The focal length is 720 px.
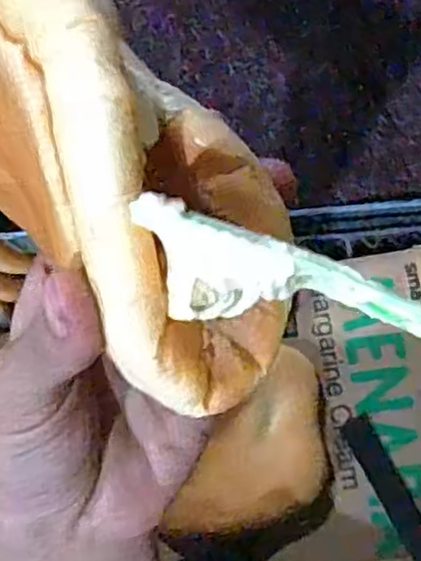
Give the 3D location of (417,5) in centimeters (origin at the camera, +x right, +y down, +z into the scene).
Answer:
(19.6, -26.2, 65.4)

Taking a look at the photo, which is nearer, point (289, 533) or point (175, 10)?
point (289, 533)

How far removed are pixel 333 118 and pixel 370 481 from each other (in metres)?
0.32

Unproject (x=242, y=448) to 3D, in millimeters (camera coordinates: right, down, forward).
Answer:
(27, 132, 581)

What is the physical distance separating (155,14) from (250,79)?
10.3cm

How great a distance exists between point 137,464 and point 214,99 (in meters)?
0.48

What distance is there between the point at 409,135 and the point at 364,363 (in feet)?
0.71

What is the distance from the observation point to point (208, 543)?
55.4 centimetres

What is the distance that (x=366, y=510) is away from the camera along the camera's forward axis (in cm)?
57.7

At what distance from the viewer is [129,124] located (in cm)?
15.7

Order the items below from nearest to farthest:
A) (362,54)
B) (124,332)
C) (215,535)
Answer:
1. (124,332)
2. (215,535)
3. (362,54)

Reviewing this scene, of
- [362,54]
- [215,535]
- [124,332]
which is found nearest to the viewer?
[124,332]

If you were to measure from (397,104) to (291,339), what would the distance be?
241mm

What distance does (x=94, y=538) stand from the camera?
0.744ft

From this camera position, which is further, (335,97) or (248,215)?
(335,97)

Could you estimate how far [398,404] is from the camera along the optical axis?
1.939 feet

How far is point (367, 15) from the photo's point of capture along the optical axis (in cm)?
64.4

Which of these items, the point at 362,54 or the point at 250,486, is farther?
the point at 362,54

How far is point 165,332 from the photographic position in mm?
168

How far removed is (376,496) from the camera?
579mm

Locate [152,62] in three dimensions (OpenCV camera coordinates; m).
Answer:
(-0.052, -0.195, 0.642)

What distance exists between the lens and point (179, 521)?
1.814 feet

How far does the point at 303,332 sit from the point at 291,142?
177 millimetres
